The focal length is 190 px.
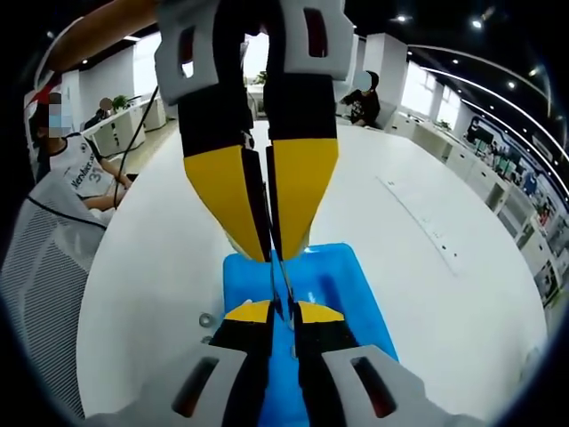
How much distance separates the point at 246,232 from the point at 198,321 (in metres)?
0.151

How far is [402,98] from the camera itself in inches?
124.98

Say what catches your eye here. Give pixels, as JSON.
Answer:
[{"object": "tweezers", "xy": [286, 281]}]

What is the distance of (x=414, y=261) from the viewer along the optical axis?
23.0cm

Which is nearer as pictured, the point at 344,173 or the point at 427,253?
the point at 427,253

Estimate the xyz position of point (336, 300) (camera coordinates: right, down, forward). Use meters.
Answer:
(0.054, 0.088, 0.181)

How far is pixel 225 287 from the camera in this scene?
0.457 ft

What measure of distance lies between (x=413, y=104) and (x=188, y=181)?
5.350m

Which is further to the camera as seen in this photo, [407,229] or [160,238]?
[407,229]

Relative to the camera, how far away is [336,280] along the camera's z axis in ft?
0.619

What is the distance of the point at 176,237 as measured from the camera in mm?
229

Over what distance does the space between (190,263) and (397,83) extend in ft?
16.038

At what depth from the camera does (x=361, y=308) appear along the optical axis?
14.5 cm

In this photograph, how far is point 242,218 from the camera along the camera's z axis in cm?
6.5

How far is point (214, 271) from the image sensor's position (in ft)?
0.658

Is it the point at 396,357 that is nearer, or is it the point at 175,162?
the point at 396,357

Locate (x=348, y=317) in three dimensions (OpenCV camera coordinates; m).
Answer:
(0.062, 0.100, 0.162)

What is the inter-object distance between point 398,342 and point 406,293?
7.0cm
